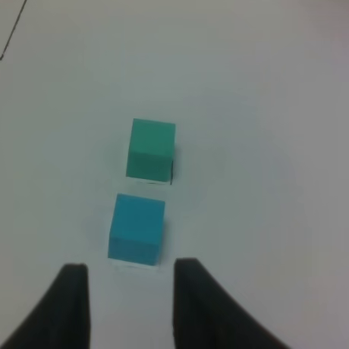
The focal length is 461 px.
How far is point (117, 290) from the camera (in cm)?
37.4
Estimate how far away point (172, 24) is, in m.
0.603
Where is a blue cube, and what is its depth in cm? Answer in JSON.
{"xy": [136, 228], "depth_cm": 36.4}
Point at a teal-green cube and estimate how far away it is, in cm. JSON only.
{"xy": [151, 149], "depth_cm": 41.4}
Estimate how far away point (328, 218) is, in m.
0.428
